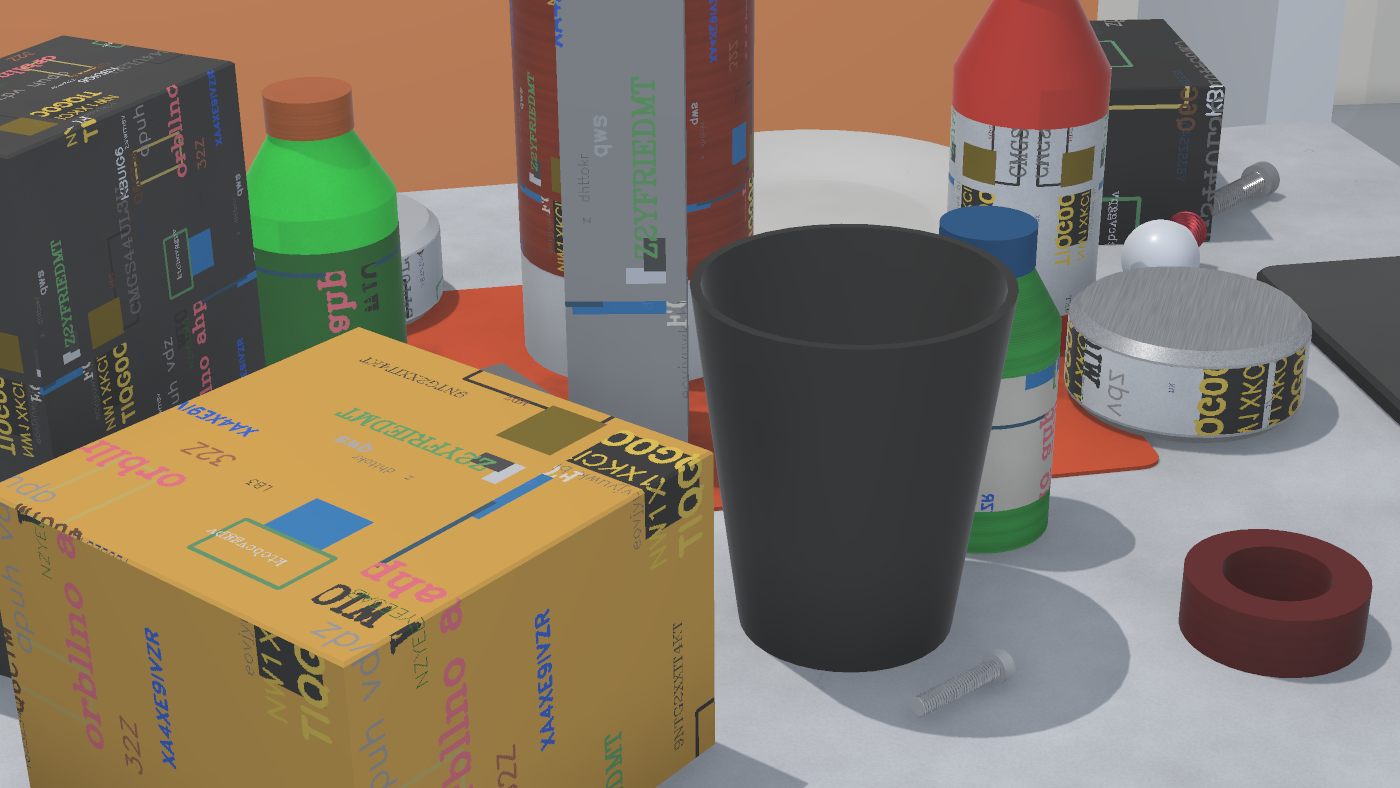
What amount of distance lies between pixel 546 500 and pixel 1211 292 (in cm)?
34.4

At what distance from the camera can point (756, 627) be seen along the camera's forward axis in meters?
0.63

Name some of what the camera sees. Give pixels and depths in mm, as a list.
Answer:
- bottle (321, 223): 719 mm

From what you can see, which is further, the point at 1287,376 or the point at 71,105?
the point at 1287,376

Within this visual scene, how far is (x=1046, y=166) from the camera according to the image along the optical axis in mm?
786

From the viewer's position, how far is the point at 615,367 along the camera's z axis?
72.4 cm

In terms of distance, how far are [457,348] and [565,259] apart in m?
0.13

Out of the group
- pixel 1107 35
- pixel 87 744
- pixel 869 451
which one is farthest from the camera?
pixel 1107 35

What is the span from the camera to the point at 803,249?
2.115 feet

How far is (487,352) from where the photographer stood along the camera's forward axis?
82.4cm

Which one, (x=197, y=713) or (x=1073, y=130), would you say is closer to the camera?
(x=197, y=713)

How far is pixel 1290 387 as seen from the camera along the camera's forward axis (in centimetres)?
75.1

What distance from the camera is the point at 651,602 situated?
547mm

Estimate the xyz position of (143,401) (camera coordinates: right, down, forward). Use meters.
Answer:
(-0.156, 0.002, 0.606)

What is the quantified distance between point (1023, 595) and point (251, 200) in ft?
0.94

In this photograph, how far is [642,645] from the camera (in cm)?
54.9

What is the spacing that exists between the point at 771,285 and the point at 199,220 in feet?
0.55

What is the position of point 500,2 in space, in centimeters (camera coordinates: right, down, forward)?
(-12.0, -23.5, 130.0)
